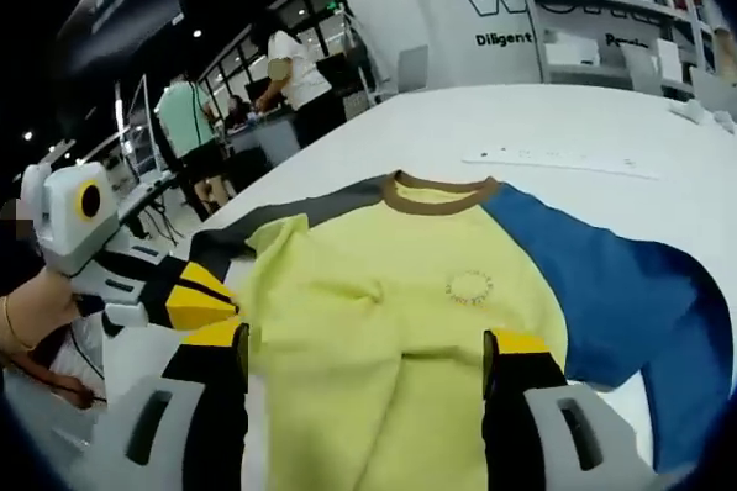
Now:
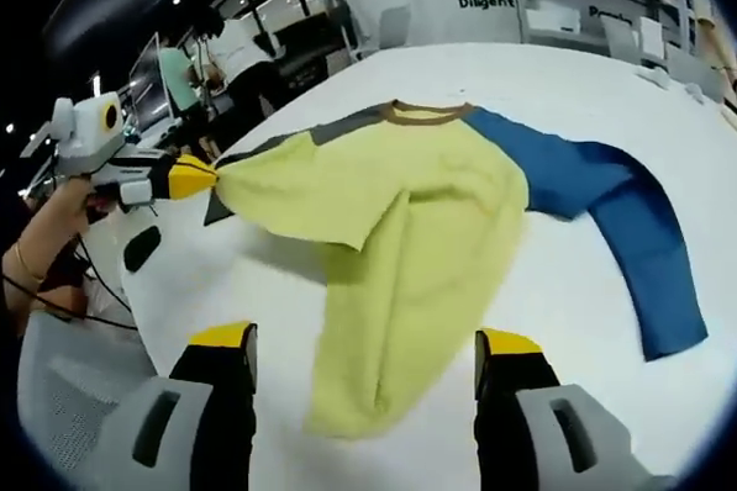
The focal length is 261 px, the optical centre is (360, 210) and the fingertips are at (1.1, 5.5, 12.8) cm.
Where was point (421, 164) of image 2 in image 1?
[424, 287]
